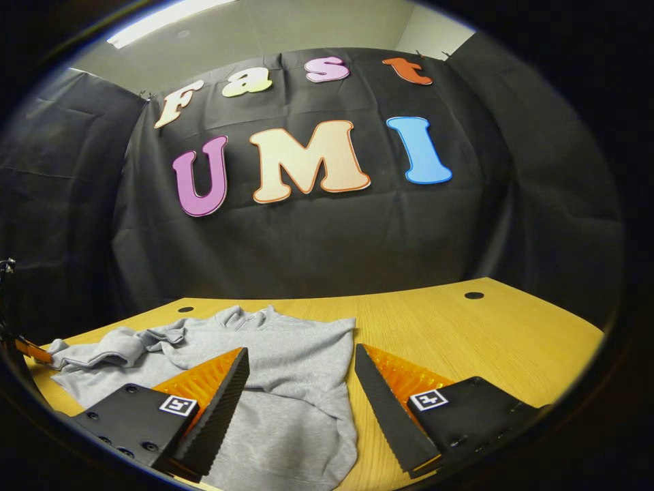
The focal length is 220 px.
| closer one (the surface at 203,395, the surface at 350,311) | the surface at 203,395 |
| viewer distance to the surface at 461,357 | 24.5 centimeters |
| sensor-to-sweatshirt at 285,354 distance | 30.4 centimeters |
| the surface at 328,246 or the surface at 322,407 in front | the surface at 322,407 |
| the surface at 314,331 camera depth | 39.0 centimeters |
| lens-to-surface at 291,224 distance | 69.0 centimeters |
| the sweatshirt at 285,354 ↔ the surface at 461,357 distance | 28.1 centimeters |
